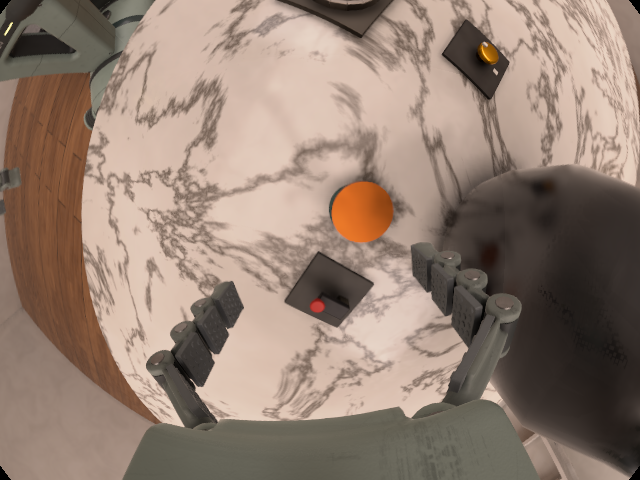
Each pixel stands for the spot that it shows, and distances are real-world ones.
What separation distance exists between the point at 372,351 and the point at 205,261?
335 millimetres

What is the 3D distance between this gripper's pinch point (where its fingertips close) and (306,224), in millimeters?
176

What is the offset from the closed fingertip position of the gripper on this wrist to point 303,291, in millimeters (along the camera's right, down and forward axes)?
(-26, 51, 196)

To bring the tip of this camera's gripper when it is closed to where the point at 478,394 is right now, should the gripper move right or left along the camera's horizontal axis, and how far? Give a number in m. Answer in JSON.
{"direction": "right", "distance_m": 0.043}

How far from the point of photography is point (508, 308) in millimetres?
63

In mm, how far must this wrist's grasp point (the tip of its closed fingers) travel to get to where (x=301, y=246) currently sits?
183

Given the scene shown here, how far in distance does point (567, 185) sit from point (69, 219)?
2.339m

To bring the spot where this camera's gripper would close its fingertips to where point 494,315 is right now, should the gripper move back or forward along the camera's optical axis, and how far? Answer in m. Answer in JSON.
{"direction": "back", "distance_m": 0.083}

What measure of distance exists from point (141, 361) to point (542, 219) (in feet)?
2.616

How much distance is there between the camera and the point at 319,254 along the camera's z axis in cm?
32.3

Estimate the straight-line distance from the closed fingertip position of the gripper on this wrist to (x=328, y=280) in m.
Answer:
0.193

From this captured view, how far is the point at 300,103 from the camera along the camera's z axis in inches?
10.26

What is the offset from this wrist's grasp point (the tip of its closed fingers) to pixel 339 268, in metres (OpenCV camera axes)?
(0.026, 0.015, 0.183)

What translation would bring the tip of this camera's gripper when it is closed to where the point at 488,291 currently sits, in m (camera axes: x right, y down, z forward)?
(0.152, 0.022, 0.025)

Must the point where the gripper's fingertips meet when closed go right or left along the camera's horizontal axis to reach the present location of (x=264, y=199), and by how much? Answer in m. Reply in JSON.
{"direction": "left", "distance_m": 0.075}

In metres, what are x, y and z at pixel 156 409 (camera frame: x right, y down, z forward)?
(-0.585, 0.607, 0.543)

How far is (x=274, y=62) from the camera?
0.784 ft

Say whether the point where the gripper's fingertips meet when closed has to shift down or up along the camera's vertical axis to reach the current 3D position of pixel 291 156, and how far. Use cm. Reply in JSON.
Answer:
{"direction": "up", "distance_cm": 13.1}

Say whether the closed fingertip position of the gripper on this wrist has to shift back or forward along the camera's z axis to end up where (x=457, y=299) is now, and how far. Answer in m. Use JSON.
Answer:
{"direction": "back", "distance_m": 0.062}

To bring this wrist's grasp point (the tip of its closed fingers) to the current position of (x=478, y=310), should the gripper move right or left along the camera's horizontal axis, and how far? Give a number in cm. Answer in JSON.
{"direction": "right", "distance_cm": 5.8}
